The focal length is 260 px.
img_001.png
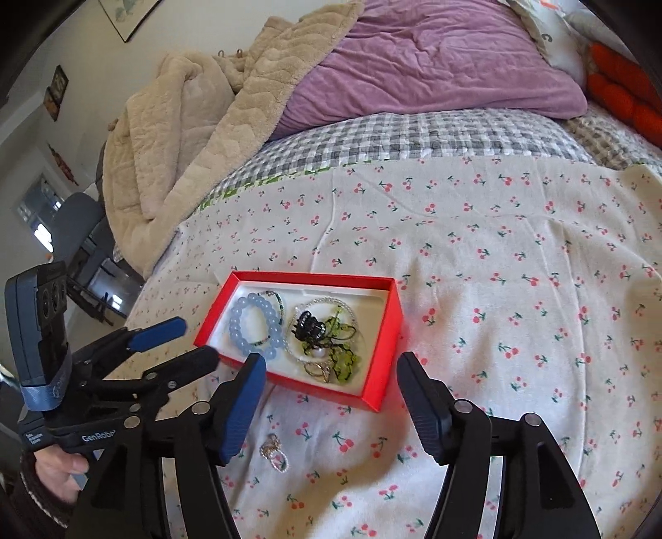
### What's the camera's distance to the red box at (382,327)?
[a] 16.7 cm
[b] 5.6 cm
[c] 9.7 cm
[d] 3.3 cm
a

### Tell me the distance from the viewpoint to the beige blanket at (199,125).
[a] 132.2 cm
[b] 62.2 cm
b

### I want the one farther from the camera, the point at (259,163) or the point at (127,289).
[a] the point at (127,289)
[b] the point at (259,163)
a

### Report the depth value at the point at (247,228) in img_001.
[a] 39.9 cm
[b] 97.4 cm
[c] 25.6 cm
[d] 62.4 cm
a

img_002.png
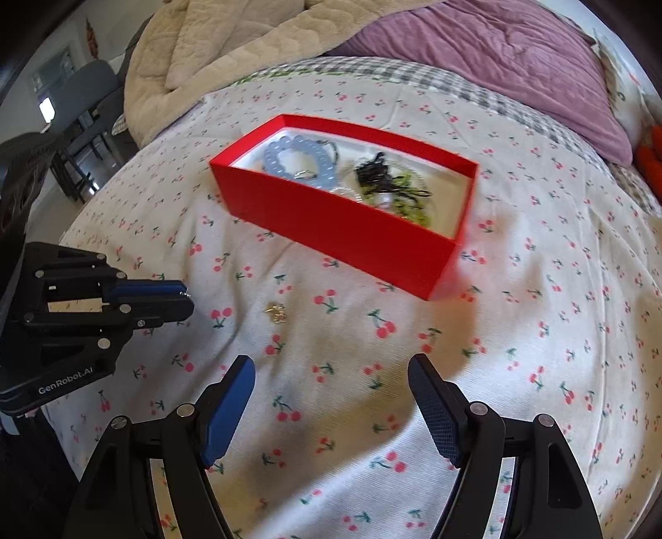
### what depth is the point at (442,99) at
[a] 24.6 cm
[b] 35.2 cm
a

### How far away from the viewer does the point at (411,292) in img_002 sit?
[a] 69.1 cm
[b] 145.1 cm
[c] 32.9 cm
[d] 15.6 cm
d

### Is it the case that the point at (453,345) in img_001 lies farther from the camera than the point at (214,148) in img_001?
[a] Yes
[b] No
b

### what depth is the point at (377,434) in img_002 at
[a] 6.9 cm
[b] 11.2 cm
b

